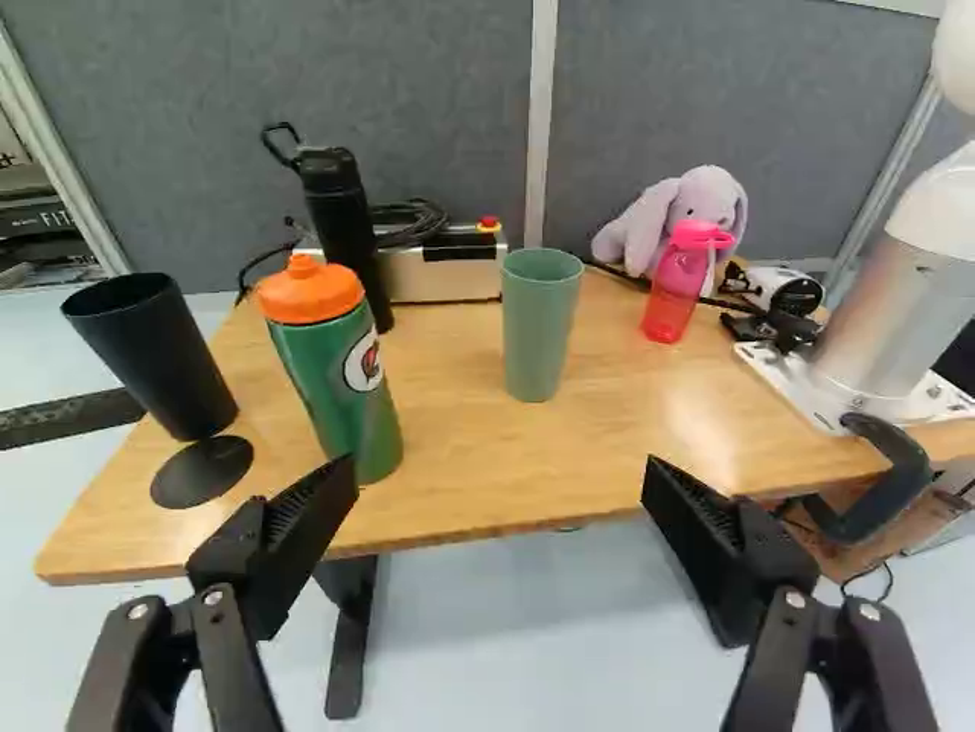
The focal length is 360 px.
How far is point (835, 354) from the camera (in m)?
0.458
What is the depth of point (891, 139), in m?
0.789
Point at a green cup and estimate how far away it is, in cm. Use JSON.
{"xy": [543, 324], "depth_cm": 38.8}
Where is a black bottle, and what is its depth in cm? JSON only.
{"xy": [343, 229], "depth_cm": 48.1}
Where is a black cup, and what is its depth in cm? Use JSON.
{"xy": [151, 354], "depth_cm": 33.6}
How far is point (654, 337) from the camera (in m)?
0.577
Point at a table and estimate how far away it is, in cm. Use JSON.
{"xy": [610, 444], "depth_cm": 41.7}
